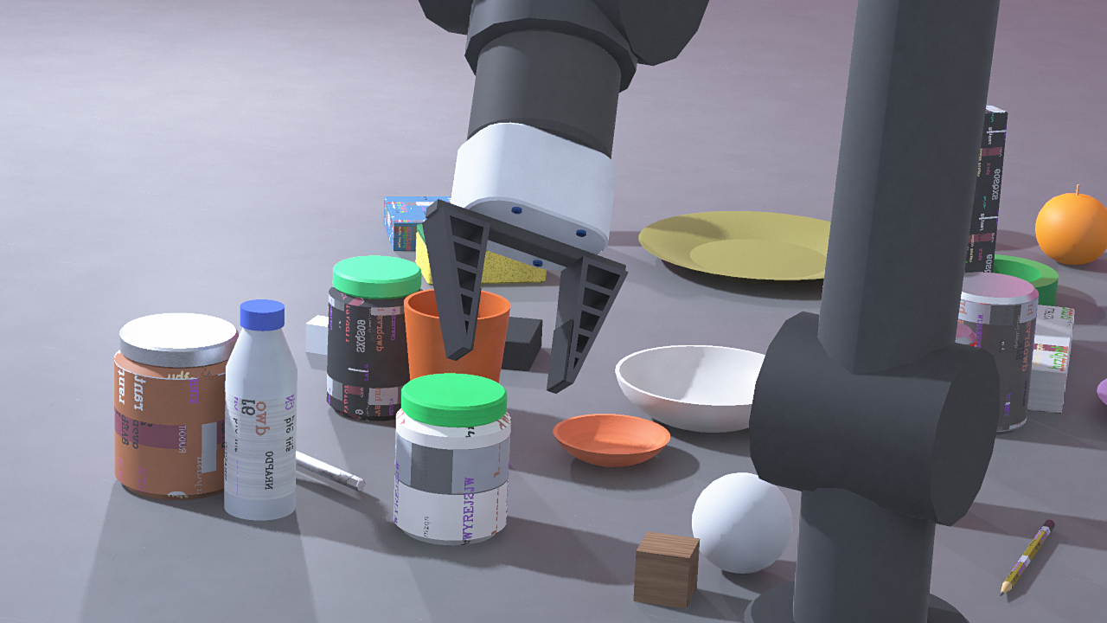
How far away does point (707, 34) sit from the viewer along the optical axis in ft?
11.666

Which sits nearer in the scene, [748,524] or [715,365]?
[748,524]

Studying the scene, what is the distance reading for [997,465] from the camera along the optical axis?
2126mm

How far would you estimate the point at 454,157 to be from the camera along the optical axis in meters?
2.923

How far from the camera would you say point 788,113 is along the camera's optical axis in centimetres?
316.8

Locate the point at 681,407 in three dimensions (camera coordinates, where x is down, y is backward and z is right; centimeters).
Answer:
(7.1, -212.3, 9.5)

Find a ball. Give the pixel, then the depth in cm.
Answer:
[742, 523], 186.8 cm

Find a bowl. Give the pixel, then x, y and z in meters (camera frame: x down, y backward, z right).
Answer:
(611, 439), at (0.095, -2.129, 0.043)

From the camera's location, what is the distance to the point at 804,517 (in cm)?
172.2

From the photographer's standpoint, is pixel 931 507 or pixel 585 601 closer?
pixel 931 507

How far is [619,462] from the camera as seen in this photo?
206.7cm

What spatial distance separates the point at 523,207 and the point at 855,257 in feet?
1.331

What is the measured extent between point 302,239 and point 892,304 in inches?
41.28

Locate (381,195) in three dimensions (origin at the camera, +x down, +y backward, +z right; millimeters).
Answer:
(-113, -2771, -166)

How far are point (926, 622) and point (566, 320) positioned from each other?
19.94 inches

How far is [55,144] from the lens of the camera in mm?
2900

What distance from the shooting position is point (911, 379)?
1657 millimetres

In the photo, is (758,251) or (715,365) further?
(758,251)

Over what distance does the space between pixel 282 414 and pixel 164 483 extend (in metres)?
0.104
